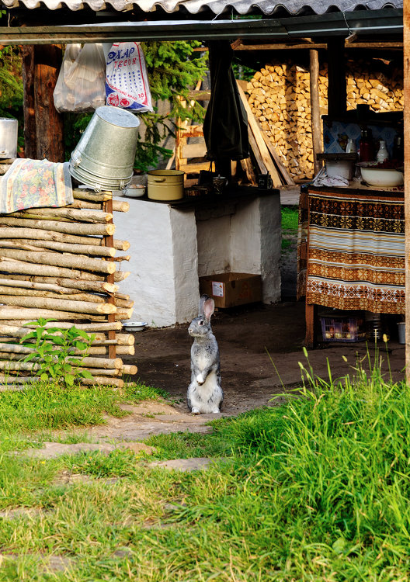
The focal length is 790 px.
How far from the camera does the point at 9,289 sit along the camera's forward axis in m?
6.34

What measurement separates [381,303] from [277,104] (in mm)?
11639

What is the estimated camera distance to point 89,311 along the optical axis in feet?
19.9

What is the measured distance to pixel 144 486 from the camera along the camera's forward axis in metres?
3.69

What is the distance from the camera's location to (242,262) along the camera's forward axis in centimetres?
1031

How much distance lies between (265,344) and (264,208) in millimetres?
2351

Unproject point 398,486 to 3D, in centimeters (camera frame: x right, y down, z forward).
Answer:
(76, 77, 308)

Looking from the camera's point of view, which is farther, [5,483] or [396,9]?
[396,9]

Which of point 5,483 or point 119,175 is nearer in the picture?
point 5,483

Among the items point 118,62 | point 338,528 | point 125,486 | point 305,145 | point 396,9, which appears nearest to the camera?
point 338,528

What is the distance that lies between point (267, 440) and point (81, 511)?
102 centimetres

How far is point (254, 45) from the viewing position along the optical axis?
14.1 meters

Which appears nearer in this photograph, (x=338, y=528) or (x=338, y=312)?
(x=338, y=528)

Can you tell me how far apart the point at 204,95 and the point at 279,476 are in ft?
43.6

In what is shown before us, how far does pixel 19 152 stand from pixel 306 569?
9700mm

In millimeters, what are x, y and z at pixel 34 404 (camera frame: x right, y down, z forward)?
(-1184, 790, 5452)

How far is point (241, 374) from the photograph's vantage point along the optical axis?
24.5 ft

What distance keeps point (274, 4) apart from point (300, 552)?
14.6 feet

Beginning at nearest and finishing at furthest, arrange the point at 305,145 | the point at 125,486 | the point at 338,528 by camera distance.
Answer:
1. the point at 338,528
2. the point at 125,486
3. the point at 305,145

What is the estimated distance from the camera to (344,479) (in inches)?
128

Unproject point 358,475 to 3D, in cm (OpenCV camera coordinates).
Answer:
(62, 75, 317)

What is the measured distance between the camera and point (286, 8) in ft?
19.3

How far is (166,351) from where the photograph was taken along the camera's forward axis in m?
8.38
